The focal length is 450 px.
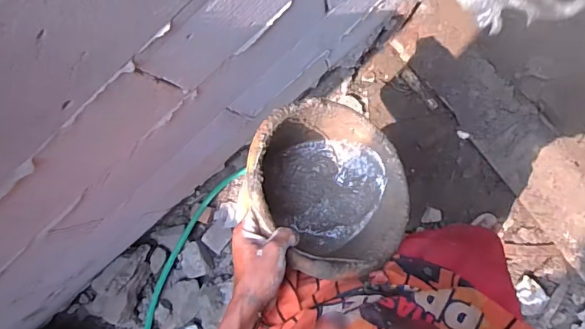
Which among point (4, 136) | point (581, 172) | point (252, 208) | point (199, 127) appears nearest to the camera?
point (4, 136)

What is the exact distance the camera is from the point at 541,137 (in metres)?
1.278

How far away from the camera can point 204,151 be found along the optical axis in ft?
3.444

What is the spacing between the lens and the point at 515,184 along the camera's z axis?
1330 mm

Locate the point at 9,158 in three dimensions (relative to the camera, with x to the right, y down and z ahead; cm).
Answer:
(-30.0, -0.6, 47.2)

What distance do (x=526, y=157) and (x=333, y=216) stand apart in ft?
2.861

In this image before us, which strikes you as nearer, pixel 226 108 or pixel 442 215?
pixel 226 108

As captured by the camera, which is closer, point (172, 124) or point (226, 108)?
point (172, 124)

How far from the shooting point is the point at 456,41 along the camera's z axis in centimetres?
131.5

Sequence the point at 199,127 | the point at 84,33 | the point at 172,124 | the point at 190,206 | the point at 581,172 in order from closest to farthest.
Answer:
1. the point at 84,33
2. the point at 172,124
3. the point at 199,127
4. the point at 581,172
5. the point at 190,206

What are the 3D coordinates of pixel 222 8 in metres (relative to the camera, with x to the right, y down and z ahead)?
(-0.084, -0.187, 0.535)

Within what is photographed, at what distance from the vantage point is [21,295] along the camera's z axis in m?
1.009

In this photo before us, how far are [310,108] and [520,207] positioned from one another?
0.997 metres

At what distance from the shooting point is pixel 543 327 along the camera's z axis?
1344 mm

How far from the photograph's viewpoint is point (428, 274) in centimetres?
57.8

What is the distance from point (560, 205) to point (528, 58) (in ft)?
1.519

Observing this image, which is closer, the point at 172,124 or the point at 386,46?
the point at 172,124

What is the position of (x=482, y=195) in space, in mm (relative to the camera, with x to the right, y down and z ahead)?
(583, 95, 1366)

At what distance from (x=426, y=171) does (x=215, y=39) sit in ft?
3.249

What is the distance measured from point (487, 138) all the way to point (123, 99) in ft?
3.675

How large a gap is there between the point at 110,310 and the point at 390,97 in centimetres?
115.4

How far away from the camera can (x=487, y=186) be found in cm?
136.0

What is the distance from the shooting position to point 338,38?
3.576 feet
